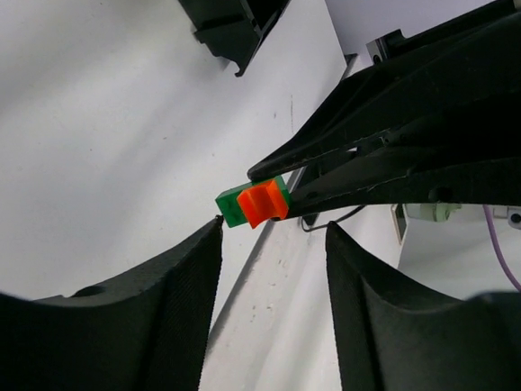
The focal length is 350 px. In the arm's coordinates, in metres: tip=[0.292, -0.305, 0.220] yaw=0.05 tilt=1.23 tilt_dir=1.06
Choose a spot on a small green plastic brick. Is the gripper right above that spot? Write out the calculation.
Small green plastic brick: at (227, 201)
Where the gripper would land: (233, 222)
Gap right in the picture ~ -0.001 m
Gap up in the picture ~ 0.010 m
Picture right, in the arm's axes = (cos(yaw), sin(yaw)) = (cos(0.05), sin(0.05)) = (0.999, 0.050)
Picture up, in the arm's axes = (-sin(yaw), cos(yaw)) = (-0.050, 0.999)
Move = gap right * picture right + gap up * picture up = -0.001 * (0.999, 0.050) + 0.010 * (-0.050, 0.999) = (-0.001, 0.010) m
New position = tip + move = (0.292, -0.305) + (-0.001, 0.010) = (0.291, -0.295) m
Distance to move = sqrt((-0.001)**2 + 0.010**2) = 0.010 m
Lined up (within 0.02 m)? 0.010 < 0.02, so yes
